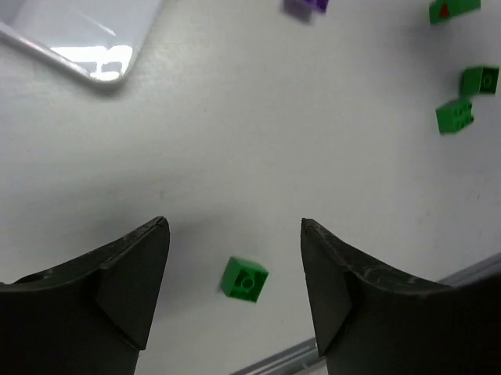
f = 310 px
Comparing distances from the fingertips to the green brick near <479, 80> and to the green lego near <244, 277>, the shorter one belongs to the green lego.
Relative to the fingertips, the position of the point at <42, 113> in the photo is higher.
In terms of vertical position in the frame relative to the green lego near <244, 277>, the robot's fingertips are further up.
